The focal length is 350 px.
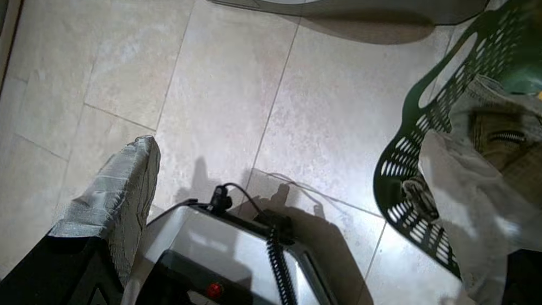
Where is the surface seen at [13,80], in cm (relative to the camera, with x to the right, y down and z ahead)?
(-101.9, -28.4, 135.0)

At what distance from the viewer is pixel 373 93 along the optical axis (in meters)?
0.779

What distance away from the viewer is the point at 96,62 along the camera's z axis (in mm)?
1156

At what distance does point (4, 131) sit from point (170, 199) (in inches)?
34.86

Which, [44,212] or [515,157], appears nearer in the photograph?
[515,157]

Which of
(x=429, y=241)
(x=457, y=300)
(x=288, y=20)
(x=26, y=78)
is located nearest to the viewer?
(x=429, y=241)

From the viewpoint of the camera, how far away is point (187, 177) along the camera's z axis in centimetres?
97.1

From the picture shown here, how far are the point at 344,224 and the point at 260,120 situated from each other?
12.82 inches

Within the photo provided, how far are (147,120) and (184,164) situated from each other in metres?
0.194

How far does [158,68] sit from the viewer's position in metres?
1.041

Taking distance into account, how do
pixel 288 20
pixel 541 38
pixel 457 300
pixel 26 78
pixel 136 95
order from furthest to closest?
1. pixel 26 78
2. pixel 136 95
3. pixel 288 20
4. pixel 457 300
5. pixel 541 38

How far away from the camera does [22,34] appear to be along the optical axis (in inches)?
52.77

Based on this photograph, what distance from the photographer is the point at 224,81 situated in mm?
943

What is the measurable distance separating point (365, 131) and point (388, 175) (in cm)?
30.0

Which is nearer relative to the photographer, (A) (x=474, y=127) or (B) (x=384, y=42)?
(A) (x=474, y=127)

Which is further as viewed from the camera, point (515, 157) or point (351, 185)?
point (351, 185)

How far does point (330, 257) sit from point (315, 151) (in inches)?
9.58

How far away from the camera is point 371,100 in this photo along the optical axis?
0.780 metres

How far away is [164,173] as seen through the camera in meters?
0.999

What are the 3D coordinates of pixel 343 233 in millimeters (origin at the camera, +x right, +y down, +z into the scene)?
(160, 181, 783)

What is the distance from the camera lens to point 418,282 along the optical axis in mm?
714

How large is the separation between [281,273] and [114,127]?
802 millimetres

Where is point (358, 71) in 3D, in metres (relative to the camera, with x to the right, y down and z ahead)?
(0.195, -0.183, 0.797)
